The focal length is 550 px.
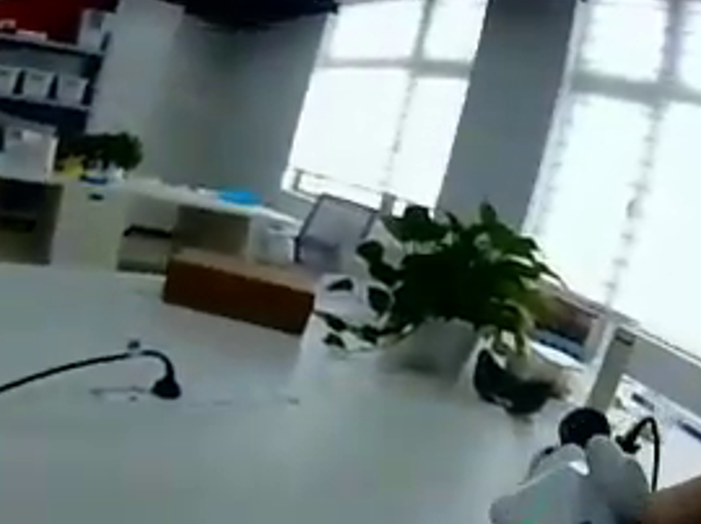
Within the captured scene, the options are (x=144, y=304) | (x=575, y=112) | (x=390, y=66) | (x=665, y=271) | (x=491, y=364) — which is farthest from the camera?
(x=390, y=66)

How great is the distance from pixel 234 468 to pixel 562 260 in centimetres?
252.3

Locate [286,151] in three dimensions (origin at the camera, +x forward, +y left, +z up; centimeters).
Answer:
(482.8, 54.6, 98.8)

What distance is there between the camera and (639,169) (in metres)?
2.449

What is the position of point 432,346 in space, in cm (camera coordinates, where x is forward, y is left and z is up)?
(112.6, -17.1, -17.1)

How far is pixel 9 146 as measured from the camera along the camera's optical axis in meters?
3.090

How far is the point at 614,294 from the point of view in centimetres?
248.5

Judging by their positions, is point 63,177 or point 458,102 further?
point 458,102

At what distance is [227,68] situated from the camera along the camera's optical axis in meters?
5.803

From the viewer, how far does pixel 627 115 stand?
2518 millimetres

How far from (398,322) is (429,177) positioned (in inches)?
104.16

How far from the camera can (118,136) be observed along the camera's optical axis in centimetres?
327.9

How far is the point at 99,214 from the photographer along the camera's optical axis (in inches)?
110.78

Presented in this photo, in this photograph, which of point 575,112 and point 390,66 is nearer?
point 575,112

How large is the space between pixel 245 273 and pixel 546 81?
8.102 feet

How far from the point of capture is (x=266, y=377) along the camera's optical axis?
0.835 metres

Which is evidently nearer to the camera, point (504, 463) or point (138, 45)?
point (504, 463)

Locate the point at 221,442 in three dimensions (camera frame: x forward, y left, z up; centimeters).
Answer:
(59.1, 14.5, -20.4)

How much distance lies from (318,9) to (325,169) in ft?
5.530

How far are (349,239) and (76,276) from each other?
99.90 inches

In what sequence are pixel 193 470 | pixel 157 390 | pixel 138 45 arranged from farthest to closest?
pixel 138 45, pixel 157 390, pixel 193 470

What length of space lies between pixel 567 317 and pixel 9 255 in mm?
3568

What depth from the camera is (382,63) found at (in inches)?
161.27
